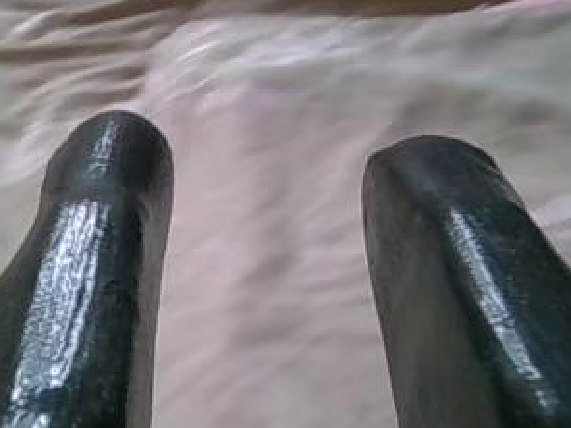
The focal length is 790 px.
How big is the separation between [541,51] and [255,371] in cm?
25.8

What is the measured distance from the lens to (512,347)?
0.217 ft

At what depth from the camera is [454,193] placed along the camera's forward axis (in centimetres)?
8.4

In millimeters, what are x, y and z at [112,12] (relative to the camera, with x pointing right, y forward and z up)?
(-149, 643, 173)

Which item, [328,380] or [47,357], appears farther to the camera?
[328,380]

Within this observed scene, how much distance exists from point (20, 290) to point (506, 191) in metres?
0.053

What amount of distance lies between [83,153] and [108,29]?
57.3 cm

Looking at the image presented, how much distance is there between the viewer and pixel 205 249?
1.182 feet

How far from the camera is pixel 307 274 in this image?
1.151 feet

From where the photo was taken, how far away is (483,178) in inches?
3.50

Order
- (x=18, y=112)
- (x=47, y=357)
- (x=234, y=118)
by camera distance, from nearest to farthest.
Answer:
(x=47, y=357) < (x=234, y=118) < (x=18, y=112)

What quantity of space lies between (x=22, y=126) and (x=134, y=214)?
0.512 m

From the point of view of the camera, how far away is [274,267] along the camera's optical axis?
1.158ft

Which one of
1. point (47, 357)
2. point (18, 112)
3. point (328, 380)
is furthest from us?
point (18, 112)

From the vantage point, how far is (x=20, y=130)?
0.548 m

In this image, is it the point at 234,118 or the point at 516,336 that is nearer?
the point at 516,336

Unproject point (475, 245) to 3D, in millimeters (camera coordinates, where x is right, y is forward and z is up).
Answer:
(18, 76, -3)

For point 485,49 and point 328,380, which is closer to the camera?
point 328,380

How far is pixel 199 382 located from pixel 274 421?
0.034 metres

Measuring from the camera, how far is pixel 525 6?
48.3 centimetres

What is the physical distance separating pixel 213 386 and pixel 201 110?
0.558 feet

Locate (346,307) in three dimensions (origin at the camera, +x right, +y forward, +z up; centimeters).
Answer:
(2.5, 34.0, -3.9)

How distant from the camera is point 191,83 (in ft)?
1.458
